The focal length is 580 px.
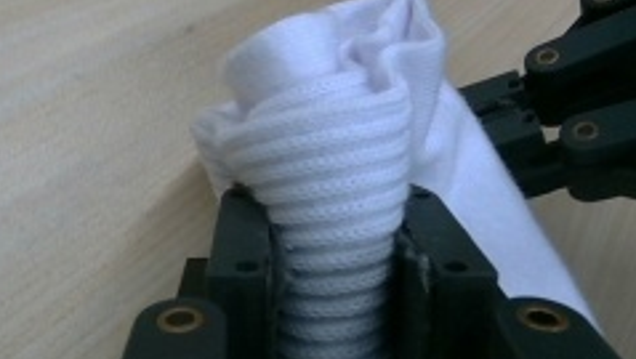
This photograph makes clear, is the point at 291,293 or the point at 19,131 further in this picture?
the point at 19,131

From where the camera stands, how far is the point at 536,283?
0.311 feet

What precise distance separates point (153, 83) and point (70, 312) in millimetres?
63

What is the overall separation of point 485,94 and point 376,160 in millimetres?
65

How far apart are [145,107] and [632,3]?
119 millimetres

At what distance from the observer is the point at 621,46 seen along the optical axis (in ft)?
0.431

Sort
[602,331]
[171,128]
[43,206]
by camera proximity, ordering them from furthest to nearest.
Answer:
[602,331]
[171,128]
[43,206]

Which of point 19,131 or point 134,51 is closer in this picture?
point 19,131

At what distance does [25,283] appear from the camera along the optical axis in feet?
0.372

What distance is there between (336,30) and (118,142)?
2.70 inches

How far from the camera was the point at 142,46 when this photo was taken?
153 millimetres

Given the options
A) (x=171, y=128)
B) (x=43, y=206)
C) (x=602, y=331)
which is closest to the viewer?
(x=43, y=206)

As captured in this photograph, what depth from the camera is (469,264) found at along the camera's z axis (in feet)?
0.246

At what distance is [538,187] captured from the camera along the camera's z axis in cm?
12.7

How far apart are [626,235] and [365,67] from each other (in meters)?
0.201

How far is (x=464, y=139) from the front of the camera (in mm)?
110

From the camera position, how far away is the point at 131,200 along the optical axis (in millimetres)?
133

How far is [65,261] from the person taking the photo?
11.9 cm

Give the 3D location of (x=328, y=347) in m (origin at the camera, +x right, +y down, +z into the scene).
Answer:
(0.001, 0.025, 0.085)

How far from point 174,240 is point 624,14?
115mm

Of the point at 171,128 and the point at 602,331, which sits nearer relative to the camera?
the point at 171,128

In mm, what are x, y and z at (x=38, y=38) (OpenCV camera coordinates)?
(-68, -34, 137)

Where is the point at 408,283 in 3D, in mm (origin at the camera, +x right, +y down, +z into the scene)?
(12, 14, 81)
